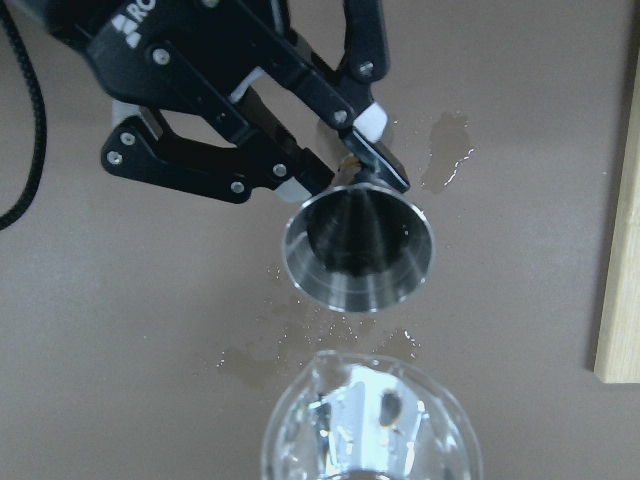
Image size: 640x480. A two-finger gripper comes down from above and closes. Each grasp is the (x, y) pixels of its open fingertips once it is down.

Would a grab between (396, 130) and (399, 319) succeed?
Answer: Yes

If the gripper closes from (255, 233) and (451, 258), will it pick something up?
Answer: Yes

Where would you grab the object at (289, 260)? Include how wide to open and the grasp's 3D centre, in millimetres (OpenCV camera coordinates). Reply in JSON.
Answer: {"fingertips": [[262, 242], [452, 221]], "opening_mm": 72, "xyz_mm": [13, -2, 174]}

